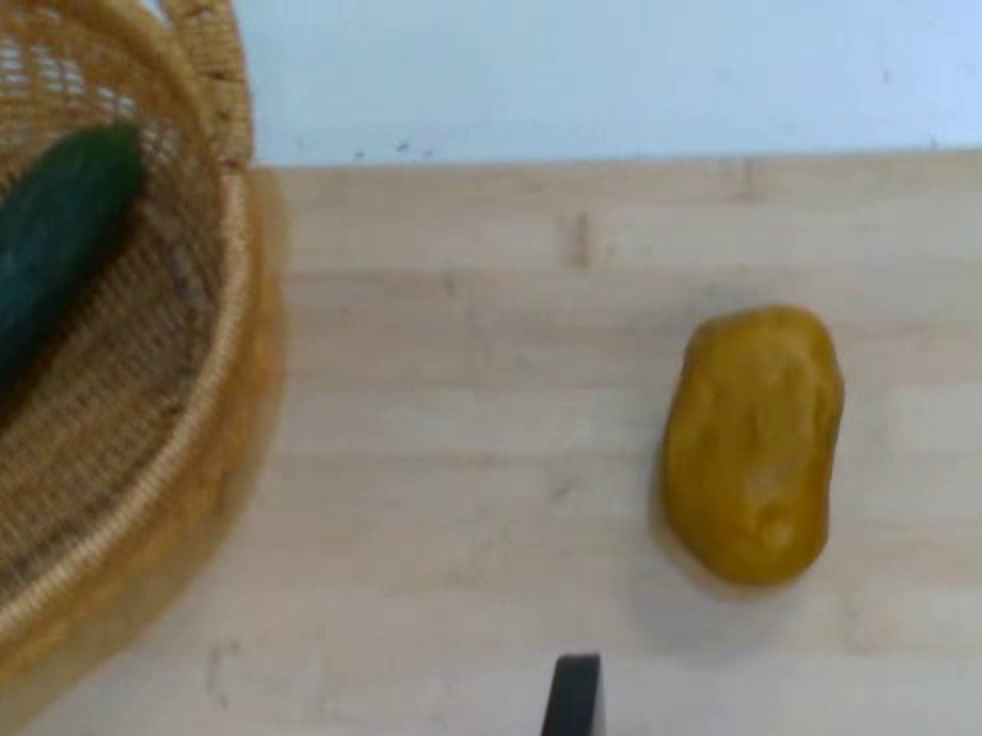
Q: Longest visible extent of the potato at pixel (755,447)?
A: about 9.2 cm
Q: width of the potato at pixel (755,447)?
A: about 5.4 cm
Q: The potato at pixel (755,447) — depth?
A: about 38.0 cm
